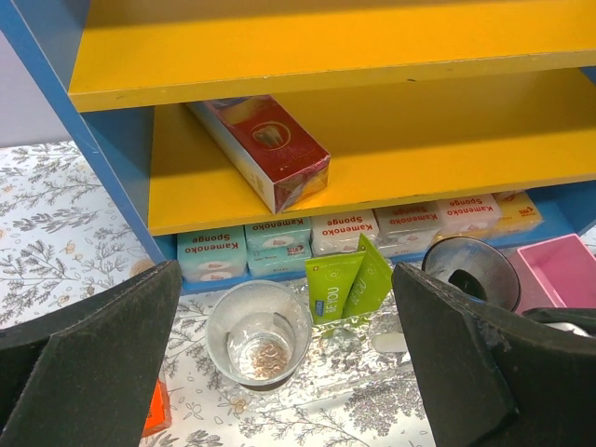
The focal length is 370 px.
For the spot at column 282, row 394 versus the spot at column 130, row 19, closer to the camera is the spot at column 130, row 19.
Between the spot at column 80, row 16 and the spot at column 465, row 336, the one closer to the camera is the spot at column 465, row 336.
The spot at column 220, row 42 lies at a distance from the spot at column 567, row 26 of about two hundred nineteen millimetres.
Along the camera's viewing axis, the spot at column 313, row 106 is three hundred eighty millimetres out.
